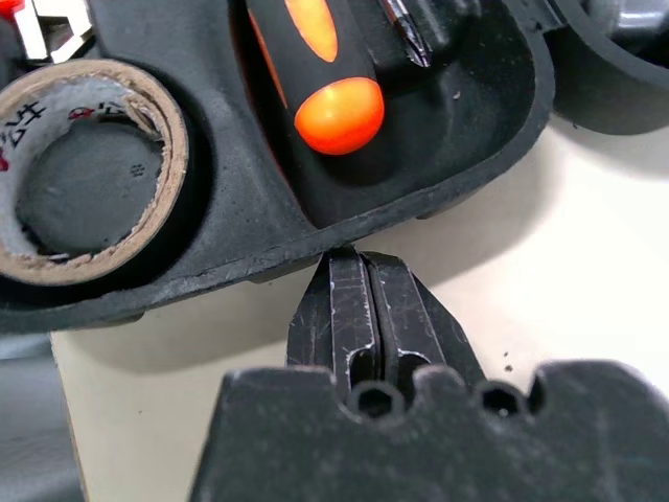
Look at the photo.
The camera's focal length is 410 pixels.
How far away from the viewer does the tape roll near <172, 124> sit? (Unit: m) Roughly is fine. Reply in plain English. From where the picture was taken, the tape roll near <172, 124> is about 0.09 meters away.
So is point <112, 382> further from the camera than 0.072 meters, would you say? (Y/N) Y.
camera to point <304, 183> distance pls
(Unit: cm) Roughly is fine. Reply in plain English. Point <304, 183> lies at roughly 12 centimeters from the camera.
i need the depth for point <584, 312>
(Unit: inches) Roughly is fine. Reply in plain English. In this image, the depth of point <584, 312> is roughly 4 inches.
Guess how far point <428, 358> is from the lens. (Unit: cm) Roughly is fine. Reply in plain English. In this image, the depth of point <428, 358> is roughly 6 centimeters.
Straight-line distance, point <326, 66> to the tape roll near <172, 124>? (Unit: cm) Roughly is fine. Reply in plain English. Going straight from point <326, 66> to the tape roll near <172, 124> covers 4 centimeters.
